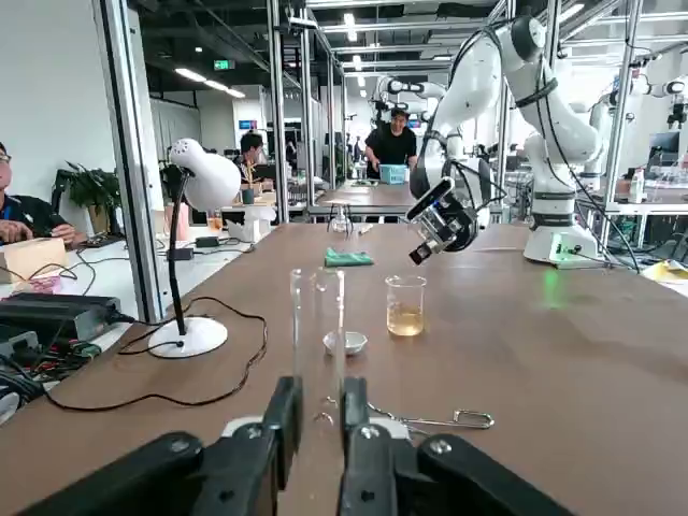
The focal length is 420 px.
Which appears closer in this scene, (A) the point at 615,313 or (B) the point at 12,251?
(A) the point at 615,313

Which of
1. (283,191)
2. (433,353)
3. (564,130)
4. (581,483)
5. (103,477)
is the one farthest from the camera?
(283,191)

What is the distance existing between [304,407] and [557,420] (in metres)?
0.495

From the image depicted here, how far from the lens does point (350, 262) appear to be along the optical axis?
1273mm

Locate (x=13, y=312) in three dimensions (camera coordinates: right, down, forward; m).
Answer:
(-0.636, 0.093, 0.791)

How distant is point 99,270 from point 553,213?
1388 mm

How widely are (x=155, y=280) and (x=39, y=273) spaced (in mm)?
645

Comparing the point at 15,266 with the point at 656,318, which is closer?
the point at 656,318

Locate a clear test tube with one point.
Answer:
(318, 339)

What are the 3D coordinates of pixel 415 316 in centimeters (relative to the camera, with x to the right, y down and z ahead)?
(12.9, 9.7, 77.2)

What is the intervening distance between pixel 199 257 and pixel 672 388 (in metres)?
1.311

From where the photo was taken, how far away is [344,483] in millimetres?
82

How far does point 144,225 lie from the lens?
81.6cm

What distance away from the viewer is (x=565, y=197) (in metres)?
1.194

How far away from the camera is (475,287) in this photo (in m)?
1.035

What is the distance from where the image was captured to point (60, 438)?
510mm

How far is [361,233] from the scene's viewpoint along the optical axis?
1.751 m

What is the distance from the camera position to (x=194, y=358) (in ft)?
2.314
